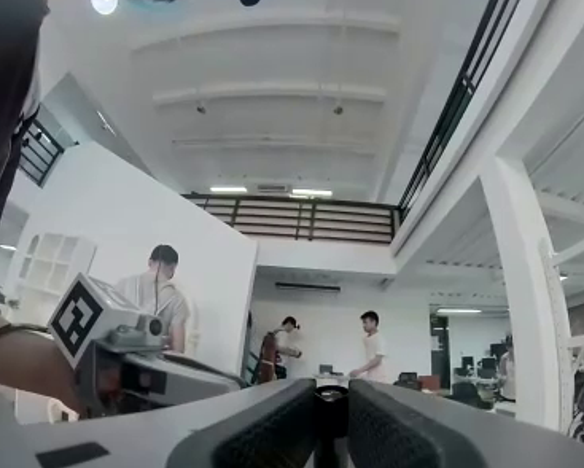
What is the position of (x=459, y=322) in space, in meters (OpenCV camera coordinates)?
(3.733, 1.938, 4.364)

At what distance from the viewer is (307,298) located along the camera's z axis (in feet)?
14.950

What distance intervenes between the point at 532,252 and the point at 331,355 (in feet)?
12.569

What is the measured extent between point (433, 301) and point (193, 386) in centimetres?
528.4

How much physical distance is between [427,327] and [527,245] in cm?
381.1

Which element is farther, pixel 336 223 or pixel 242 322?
pixel 336 223

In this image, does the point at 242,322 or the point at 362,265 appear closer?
the point at 242,322

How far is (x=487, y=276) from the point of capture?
326.5 cm

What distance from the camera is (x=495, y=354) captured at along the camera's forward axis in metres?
3.808

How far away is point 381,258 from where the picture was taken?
11.782 ft

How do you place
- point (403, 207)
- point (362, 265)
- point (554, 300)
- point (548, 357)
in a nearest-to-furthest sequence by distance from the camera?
point (548, 357)
point (554, 300)
point (362, 265)
point (403, 207)

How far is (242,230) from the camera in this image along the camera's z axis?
4279mm

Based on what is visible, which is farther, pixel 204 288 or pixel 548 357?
pixel 204 288

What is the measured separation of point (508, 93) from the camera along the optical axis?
3.501 ft

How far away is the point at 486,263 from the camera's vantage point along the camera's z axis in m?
3.219

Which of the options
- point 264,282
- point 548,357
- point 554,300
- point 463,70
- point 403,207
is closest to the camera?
point 548,357

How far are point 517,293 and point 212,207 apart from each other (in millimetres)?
4630

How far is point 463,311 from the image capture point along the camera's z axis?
4.224m

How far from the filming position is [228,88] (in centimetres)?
336.4

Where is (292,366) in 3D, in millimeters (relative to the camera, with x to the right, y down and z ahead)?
(-57, 2415, 4013)

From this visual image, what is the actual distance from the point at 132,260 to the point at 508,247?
252.7 centimetres

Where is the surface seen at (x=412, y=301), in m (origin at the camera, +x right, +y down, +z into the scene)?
(2.407, 1.331, 4.287)

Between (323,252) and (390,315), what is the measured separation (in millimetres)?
1953
